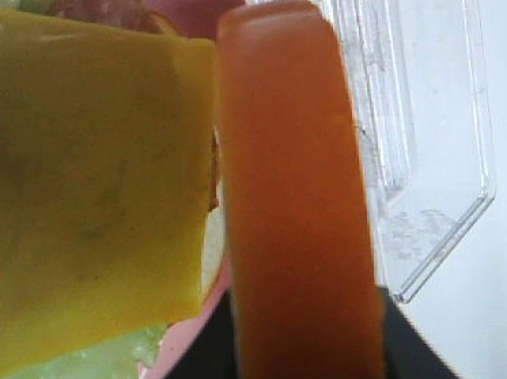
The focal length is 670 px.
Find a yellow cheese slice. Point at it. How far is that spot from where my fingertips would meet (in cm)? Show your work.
Where the fingertips would meet: at (301, 333), depth ~ 12.1 cm
Yellow cheese slice: at (42, 150), depth ~ 15.4 cm
Ahead = object depth - fingertip depth = 15.4 - 12.1 = 3.3 cm
Right of the fingertips ~ -5.9 cm
Down from the fingertips ~ -3.3 cm
Straight-line distance = sqrt(ahead**2 + right**2 + down**2) = sqrt(3.3**2 + (-5.9)**2 + (-3.3)**2) = 7.5 cm
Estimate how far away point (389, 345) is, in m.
0.09
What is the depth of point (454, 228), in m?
0.34
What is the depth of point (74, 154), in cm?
16.0
